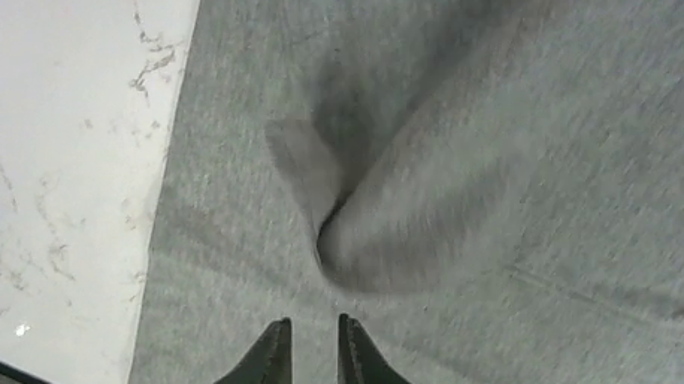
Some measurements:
how far till the fingertips are even with the grey cloth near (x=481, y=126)
Answer: 92 mm
Does the end effector need a leftward or rightward shift to align with the grey cloth?
Answer: right
